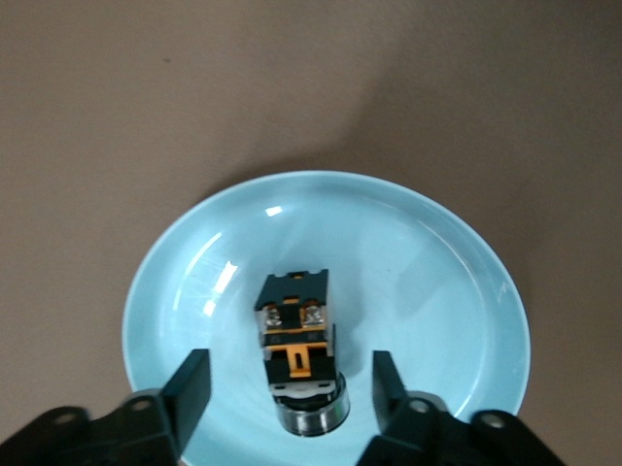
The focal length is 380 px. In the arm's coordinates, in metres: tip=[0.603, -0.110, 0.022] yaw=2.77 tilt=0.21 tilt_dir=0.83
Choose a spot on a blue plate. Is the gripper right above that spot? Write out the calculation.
Blue plate: at (438, 291)
Going straight down, the gripper lands at: (290, 379)
Offset right in the image: about 0.065 m
Offset up in the image: about 0.034 m
Image right, in the arm's axes = (cos(yaw), sin(yaw)) = (cos(2.77), sin(2.77)) = (-0.932, 0.363)
Image up, in the arm's axes = (-sin(yaw), cos(yaw)) = (-0.363, -0.932)
Move = offset right * image right + offset up * image up = 0.065 * (-0.932, 0.363) + 0.034 * (-0.363, -0.932) = (-0.073, -0.008) m
Target = tip + move = (0.603, -0.110) + (-0.073, -0.008) = (0.530, -0.118) m
Length of the move = sqrt((-0.073)^2 + (-0.008)^2) = 0.073 m
Lined up (within 0.02 m)? 0.073 >= 0.02, so no
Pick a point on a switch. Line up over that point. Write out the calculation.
Switch: at (299, 354)
Going straight down, the gripper lands at: (290, 379)
Offset right in the image: about 0.006 m
Offset up in the image: about 0.021 m
Image right, in the arm's axes = (cos(yaw), sin(yaw)) = (cos(2.77), sin(2.77)) = (-0.932, 0.363)
Image up, in the arm's axes = (-sin(yaw), cos(yaw)) = (-0.363, -0.932)
Move = offset right * image right + offset up * image up = 0.006 * (-0.932, 0.363) + 0.021 * (-0.363, -0.932) = (-0.013, -0.017) m
Target = tip + move = (0.603, -0.110) + (-0.013, -0.017) = (0.590, -0.127) m
Length of the move = sqrt((-0.013)^2 + (-0.017)^2) = 0.021 m
Lined up before moving (within 0.02 m)? 0.021 >= 0.02, so no
